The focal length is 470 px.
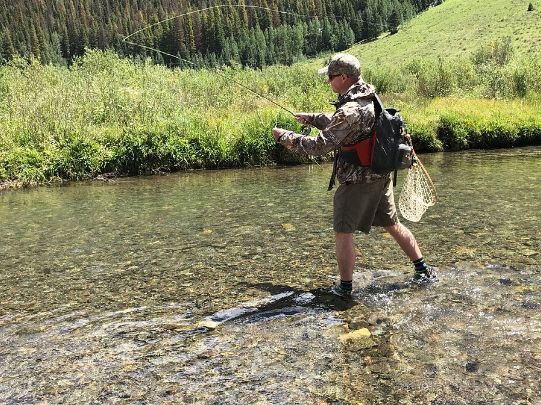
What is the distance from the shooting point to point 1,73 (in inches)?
1141

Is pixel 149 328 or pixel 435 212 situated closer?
pixel 149 328

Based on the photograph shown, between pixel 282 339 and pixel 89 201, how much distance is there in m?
9.22

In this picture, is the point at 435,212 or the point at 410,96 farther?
the point at 410,96

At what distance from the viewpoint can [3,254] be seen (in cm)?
752

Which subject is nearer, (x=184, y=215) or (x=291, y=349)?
(x=291, y=349)

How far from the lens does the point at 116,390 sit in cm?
355

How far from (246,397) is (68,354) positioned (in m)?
1.76

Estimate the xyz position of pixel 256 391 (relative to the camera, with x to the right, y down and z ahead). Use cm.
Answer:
(-10, 135, 341)

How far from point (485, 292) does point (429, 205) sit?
1.25 m

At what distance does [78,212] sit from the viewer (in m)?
10.6

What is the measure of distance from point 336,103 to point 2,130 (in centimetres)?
1586

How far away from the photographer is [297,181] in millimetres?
13699

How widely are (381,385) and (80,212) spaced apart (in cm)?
886

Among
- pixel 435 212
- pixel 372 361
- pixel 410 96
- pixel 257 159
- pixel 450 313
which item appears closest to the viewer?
pixel 372 361

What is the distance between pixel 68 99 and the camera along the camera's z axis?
736 inches

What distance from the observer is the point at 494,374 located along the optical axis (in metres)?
3.34

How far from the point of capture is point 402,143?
15.1ft

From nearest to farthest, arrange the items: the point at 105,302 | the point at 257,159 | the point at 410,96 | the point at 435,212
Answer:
the point at 105,302, the point at 435,212, the point at 257,159, the point at 410,96

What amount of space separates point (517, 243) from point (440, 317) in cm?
294

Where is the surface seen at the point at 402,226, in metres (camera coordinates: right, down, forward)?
(1.49, 0.27, 5.22)

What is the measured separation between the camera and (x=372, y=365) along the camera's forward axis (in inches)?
143

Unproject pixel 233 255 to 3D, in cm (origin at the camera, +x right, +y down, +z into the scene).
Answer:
(-53, 77, 685)
